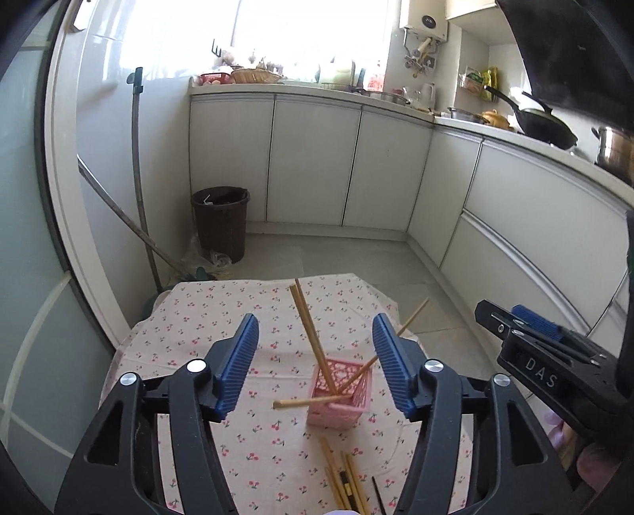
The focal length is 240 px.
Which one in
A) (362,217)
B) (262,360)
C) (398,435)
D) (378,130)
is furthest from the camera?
(362,217)

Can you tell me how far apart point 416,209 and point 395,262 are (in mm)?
330

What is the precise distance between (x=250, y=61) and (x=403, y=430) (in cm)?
189.5

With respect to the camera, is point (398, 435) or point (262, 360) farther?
point (262, 360)

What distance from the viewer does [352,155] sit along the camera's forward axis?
3.598 ft

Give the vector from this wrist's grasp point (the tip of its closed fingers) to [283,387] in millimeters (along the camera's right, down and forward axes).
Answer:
(-54, 177, 231)

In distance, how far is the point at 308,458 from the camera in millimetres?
260

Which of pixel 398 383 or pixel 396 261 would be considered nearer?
pixel 398 383

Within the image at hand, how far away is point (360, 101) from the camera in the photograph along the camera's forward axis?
94.0 centimetres

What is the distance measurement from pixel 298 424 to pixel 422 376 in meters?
0.313

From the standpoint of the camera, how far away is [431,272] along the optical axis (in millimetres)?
1179

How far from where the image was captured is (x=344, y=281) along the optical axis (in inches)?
24.19

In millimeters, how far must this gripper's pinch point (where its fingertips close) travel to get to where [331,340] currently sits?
342

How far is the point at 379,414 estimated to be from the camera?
0.330 metres

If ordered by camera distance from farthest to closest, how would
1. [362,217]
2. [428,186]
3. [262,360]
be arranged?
1. [362,217]
2. [428,186]
3. [262,360]

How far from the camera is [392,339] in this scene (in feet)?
0.344

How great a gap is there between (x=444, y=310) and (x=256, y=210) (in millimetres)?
1019

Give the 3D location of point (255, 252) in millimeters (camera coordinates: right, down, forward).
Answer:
(-297, -30, 1162)

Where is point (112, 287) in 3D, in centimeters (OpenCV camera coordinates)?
(-54.3, 7.6, 47.8)

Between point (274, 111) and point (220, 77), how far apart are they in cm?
35.3

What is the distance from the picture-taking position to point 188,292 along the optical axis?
20.14 inches

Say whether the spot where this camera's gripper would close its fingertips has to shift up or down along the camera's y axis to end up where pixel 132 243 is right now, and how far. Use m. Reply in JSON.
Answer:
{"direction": "up", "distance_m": 0.081}

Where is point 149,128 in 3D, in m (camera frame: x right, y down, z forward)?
(-0.550, -0.429, 0.576)

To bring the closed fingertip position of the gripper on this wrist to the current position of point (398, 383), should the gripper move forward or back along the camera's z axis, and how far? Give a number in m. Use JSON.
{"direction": "back", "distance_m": 0.043}

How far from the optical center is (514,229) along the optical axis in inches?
24.27

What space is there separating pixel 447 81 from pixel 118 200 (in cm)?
188.4

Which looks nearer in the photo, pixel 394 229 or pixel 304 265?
pixel 304 265
